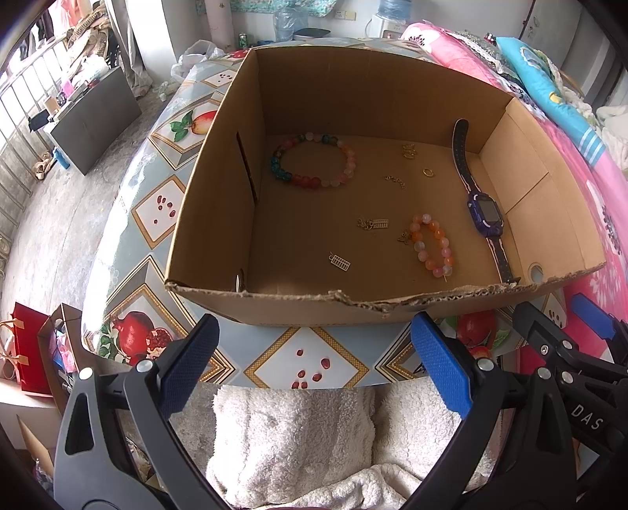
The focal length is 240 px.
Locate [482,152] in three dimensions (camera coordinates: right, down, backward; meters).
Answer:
(0.233, -0.136, -0.257)

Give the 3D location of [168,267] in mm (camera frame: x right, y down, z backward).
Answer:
(-51, 6, -73)

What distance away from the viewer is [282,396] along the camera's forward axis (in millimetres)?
156

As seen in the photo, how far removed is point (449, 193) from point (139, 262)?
0.330 metres

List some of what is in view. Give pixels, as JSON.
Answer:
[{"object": "torn brown cardboard box", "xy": [298, 310]}]

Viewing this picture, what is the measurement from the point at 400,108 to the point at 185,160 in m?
0.252

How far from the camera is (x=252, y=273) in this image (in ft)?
0.624

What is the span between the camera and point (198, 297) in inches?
3.08

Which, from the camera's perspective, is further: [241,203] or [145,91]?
[145,91]

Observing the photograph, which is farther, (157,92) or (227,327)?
(157,92)

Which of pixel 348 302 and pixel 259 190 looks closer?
pixel 348 302

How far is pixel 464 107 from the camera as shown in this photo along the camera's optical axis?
0.676 feet

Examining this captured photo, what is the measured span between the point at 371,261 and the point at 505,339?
0.163 metres

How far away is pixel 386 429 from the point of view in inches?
8.09

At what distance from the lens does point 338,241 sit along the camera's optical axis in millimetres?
205

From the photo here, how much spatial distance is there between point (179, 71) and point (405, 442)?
74.76 inches

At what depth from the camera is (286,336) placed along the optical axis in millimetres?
172

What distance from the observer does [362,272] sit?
194 millimetres
